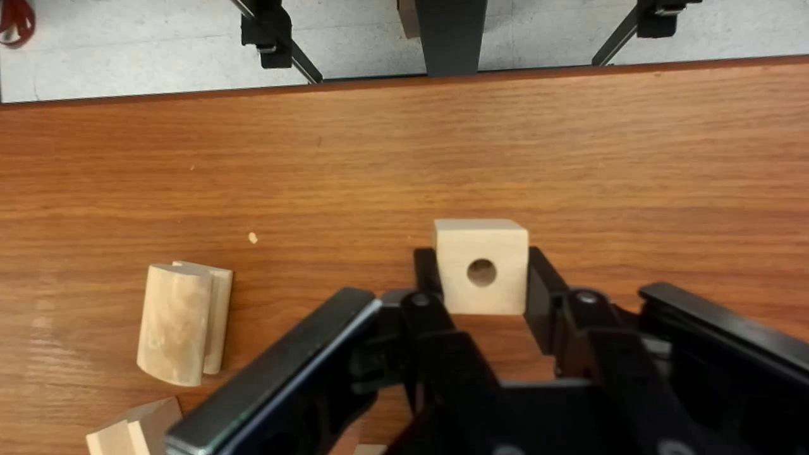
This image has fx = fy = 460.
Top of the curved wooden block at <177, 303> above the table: 0.034 m.
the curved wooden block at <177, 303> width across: 0.030 m.
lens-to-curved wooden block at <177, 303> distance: 0.211 m.
